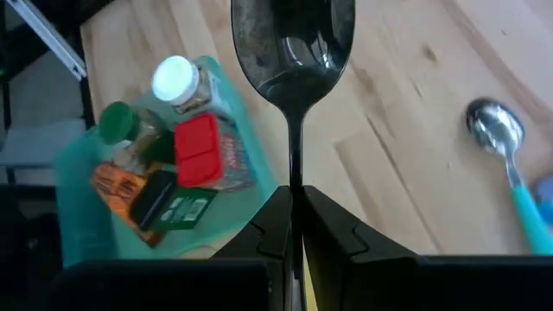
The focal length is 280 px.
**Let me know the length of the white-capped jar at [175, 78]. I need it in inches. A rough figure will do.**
3 in

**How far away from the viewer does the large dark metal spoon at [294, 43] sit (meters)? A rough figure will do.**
0.10 m

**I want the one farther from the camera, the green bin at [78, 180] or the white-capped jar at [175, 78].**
the green bin

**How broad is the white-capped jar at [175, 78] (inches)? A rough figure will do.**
2 in

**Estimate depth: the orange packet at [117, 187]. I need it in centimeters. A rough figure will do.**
36 cm

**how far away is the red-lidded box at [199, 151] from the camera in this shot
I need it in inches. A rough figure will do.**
10 in

